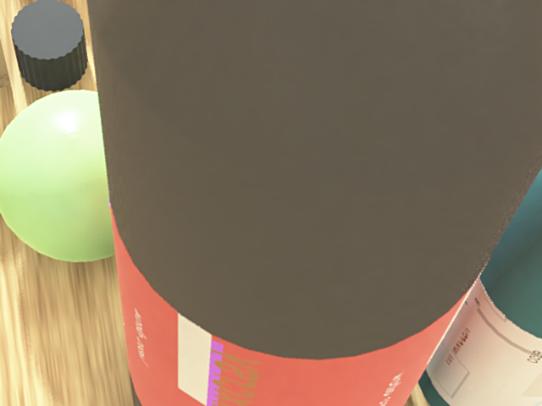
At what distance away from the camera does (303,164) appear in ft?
0.599

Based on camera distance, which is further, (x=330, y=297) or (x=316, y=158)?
(x=330, y=297)

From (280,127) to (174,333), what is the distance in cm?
10.2

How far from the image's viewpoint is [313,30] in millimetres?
170

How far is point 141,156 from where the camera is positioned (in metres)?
0.208

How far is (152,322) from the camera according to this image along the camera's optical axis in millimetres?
280

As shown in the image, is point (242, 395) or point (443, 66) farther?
point (242, 395)

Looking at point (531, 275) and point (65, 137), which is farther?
point (65, 137)

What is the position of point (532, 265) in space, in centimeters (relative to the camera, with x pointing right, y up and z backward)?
(6.5, -1.5, -30.7)

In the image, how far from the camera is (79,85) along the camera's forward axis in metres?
0.457

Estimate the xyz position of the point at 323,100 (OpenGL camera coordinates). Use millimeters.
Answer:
(8, 15, -176)

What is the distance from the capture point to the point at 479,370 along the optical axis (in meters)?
0.363

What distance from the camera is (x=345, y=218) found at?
0.193m

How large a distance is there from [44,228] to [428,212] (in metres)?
0.217

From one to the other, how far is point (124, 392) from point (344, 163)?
0.244 m

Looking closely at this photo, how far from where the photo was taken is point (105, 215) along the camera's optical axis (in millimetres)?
387

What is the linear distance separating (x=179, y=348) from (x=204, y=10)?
0.386 ft
